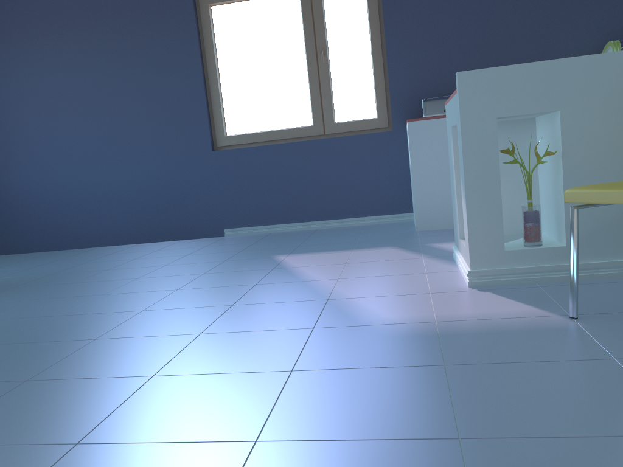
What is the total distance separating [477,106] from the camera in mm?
1966

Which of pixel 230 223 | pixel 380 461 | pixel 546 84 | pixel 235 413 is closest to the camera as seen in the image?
pixel 380 461

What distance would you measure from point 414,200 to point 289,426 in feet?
8.85

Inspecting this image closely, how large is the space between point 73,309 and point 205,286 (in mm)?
585

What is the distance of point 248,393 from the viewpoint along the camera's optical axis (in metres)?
1.29

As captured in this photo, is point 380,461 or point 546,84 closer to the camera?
point 380,461

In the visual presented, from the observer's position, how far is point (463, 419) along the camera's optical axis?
3.47 ft

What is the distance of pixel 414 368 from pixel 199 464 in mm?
579

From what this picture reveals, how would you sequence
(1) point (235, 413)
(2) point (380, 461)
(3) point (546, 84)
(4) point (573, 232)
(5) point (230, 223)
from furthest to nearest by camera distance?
1. (5) point (230, 223)
2. (3) point (546, 84)
3. (4) point (573, 232)
4. (1) point (235, 413)
5. (2) point (380, 461)

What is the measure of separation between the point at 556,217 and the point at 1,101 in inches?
181

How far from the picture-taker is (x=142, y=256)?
386 cm

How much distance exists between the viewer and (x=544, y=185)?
2224 millimetres

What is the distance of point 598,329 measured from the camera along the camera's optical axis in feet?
4.81

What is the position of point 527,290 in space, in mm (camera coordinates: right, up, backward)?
(769, -204, -1918)

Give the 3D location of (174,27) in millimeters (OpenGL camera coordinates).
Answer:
(-1101, 1658, -4331)

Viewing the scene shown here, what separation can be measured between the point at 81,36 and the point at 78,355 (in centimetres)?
360

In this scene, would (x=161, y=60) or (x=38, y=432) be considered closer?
(x=38, y=432)

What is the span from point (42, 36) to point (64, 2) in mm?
350

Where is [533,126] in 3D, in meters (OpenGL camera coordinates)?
(0.94, 0.45, -2.28)

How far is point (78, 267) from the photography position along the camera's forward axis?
143 inches

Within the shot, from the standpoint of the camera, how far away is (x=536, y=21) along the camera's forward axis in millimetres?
3894

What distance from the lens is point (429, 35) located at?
4027 millimetres

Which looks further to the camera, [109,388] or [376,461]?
[109,388]
